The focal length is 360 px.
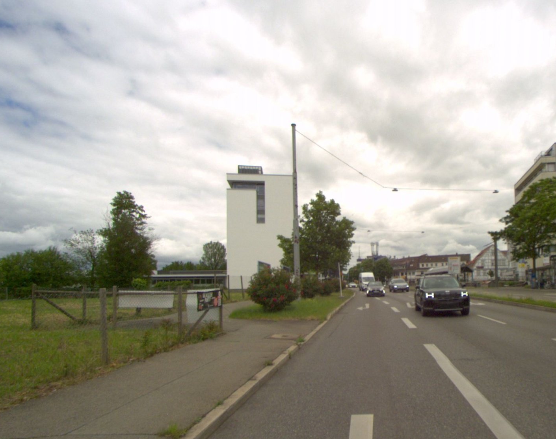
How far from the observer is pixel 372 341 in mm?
9091

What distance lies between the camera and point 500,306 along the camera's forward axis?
15.9 m

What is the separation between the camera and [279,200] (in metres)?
79.2

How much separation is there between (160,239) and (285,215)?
1141 inches

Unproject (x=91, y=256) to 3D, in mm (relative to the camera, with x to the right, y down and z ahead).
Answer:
(-22035, 5133, 51963)

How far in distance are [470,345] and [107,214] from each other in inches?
2132

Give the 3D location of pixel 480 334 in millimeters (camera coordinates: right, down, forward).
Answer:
(5725, 3154, 8807)

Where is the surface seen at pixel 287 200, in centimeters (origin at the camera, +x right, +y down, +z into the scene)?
(280, -375, 7910)

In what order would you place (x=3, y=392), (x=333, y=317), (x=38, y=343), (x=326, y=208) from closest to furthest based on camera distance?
(x=3, y=392) < (x=38, y=343) < (x=333, y=317) < (x=326, y=208)

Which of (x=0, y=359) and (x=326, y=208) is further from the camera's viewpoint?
(x=326, y=208)

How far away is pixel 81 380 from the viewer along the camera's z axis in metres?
5.96

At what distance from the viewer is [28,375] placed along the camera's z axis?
21.3ft

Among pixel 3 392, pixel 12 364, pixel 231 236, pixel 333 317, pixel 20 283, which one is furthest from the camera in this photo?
pixel 231 236

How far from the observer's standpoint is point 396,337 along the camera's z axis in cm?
917

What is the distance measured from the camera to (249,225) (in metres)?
78.8

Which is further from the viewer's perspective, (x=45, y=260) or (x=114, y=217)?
(x=114, y=217)

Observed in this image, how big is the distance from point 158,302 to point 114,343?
8.14 feet

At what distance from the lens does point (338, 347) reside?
864 centimetres

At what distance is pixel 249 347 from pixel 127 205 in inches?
2123

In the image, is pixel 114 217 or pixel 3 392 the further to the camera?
pixel 114 217

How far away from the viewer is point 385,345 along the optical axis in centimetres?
828

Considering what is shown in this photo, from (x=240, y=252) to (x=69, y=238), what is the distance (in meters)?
31.3

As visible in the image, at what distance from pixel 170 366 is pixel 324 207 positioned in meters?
23.5
